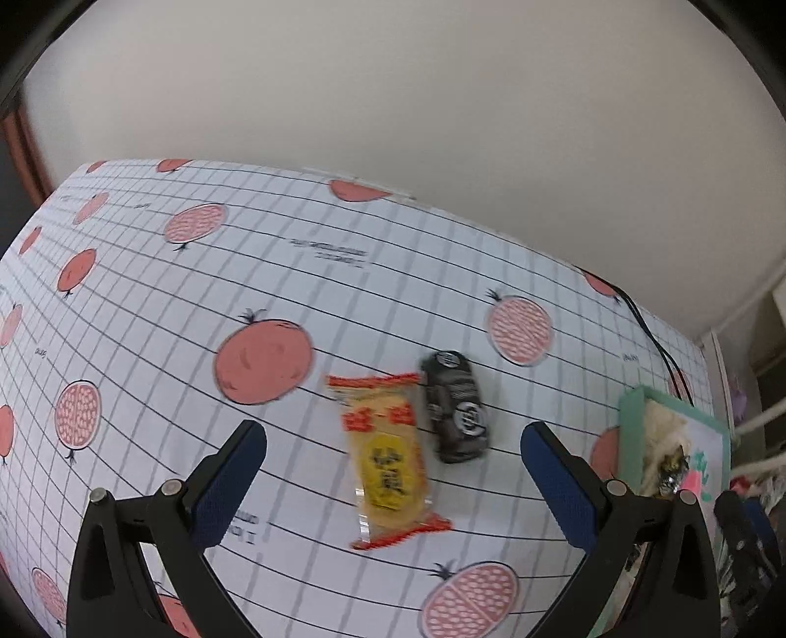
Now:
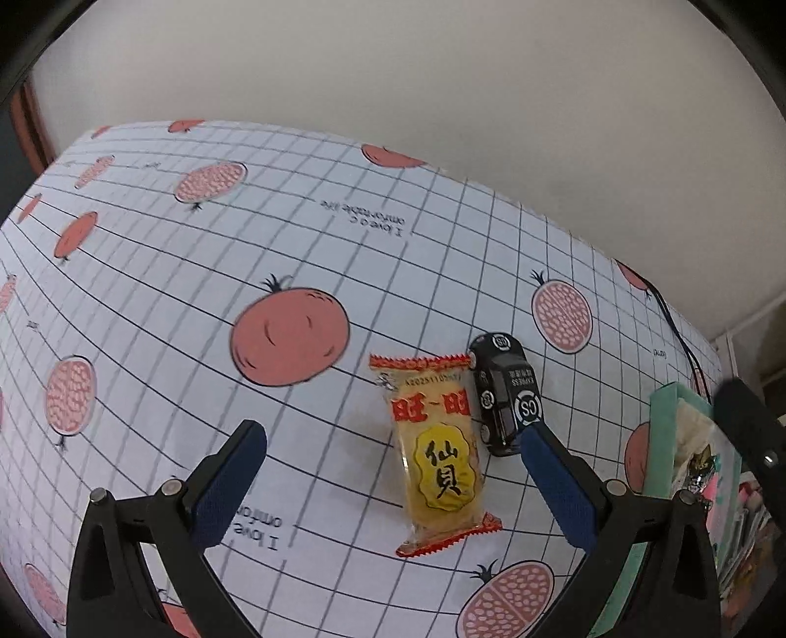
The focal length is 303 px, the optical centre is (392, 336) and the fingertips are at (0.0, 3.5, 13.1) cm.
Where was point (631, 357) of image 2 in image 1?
[597, 364]
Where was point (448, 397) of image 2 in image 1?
[393, 410]
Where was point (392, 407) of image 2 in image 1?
[345, 420]
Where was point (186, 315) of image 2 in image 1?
[177, 345]
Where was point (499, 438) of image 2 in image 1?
[445, 446]
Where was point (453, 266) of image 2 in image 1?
[410, 292]
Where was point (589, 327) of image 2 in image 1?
[548, 339]
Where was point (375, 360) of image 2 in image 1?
[332, 380]
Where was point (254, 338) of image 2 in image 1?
[234, 364]
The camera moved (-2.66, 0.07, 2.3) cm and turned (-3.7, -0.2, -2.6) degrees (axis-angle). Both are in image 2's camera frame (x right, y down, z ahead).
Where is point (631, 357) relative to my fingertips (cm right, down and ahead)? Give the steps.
Same point in image 1: (597, 364)
Lens distortion: too large to triangulate
Estimated depth ≈ 20.6 cm
Right of the camera ≈ 21.2 cm
Down from the camera ≈ 1.9 cm
From the fingertips = (right, down, depth) - fingertips = (21.2, 1.9, 20.6) - (0.0, 3.5, 13.1) = (21.2, -1.6, 7.5) cm
Between the fingers? no
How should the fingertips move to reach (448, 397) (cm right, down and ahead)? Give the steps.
Same point in image 1: (393, 410)
Lens distortion: small
Without the rotation = (393, 410) rotated by (3.7, 0.2, 2.6) degrees = (391, 390)
Disparity in x = 391 - 448 = -57 px
Pixels from centre = 391 - 392 = -1 px
Depth = (focal length × move right - pixels from centre × move ahead) / disparity = (303 × (-2.66) - (-1) × 2.3) / (-57) = (-805.98 - (-2.3)) / (-57) = -803.68 / (-57) = 14.1 cm
Right of the camera = (x - centre x) × depth / focal length = (448 - 392) × 14.1 / 303 = 2.6 cm
Down from the camera = (y - centre y) × depth / focal length = (397 - 336) × 14.1 / 303 = 2.8 cm
From the fingertips = (right, down, depth) - fingertips = (2.6, 2.8, 14.1) - (0.0, 3.5, 13.1) = (2.6, -0.7, 1.0) cm
Between the fingers? maybe
